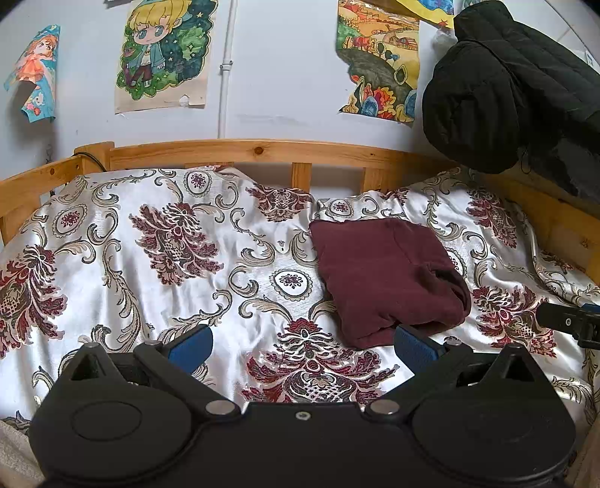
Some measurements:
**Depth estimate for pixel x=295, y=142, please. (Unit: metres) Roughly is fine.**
0.63

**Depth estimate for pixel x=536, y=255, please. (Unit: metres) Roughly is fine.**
0.44

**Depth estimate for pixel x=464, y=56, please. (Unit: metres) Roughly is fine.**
0.39

